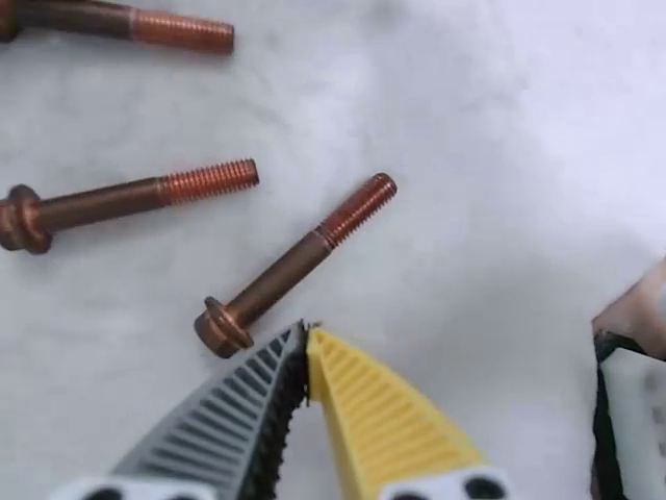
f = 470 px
Input: camera to the bolt at (297,266) distance pls
Don't use digits.
Output: fifteen centimetres
Input: Depth comparison between point (155,383) and point (276,360): which is farther?
Output: point (155,383)
Input: What distance separates point (419,436) from the camera? Don't use digits.
Output: nine centimetres
Input: From the viewpoint of this shot, is point (511,106) under 10 centimetres away? (Y/N)
Output: N
Input: Estimate the distance from the camera to point (23,415). Don't use digits.
Output: fifteen centimetres
Input: Tell me the distance from the viewpoint to point (476,383). Don't use digits.
Output: sixteen centimetres
Input: Measure the bolt at (297,266) to point (511,106), straight line. Don't use digits.
Output: nine centimetres
